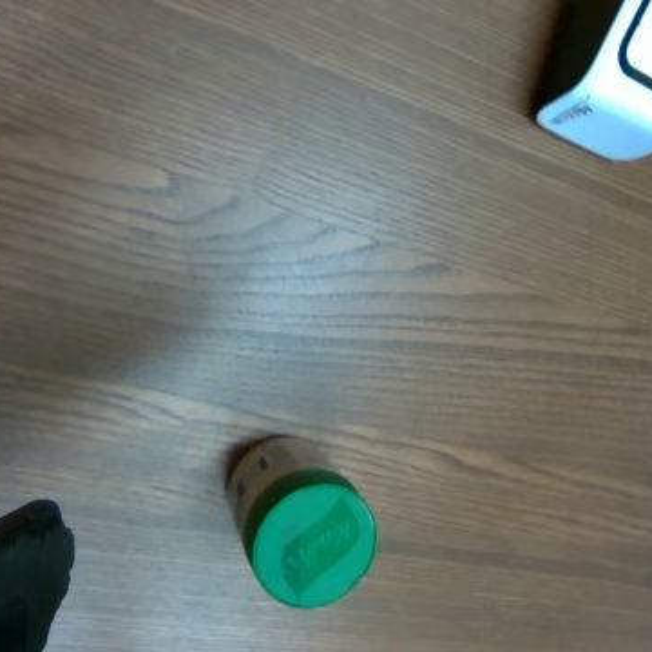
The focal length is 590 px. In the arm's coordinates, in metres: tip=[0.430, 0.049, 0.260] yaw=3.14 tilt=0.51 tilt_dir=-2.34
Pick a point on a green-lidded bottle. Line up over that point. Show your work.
Green-lidded bottle: at (306, 526)
Going straight down, the gripper lands at: (190, 342)
Error right in the image ~ 0.045 m
Error up in the image ~ -0.083 m
Image right, in the arm's axes = (cos(yaw), sin(yaw)) = (cos(3.14), sin(3.14)) = (-1.000, 0.002)
Image up, in the arm's axes = (-sin(yaw), cos(yaw)) = (-0.002, -1.000)
Move = error right * image right + error up * image up = 0.045 * (-1.000, 0.002) + (-0.083) * (-0.002, -1.000) = (-0.045, 0.083) m
Target = tip + move = (0.430, 0.049) + (-0.045, 0.083) = (0.385, 0.132) m
Distance to move = sqrt((-0.045)**2 + 0.083**2) = 0.094 m
Lined up before moving (within 0.02 m)? 0.094 >= 0.02, so no
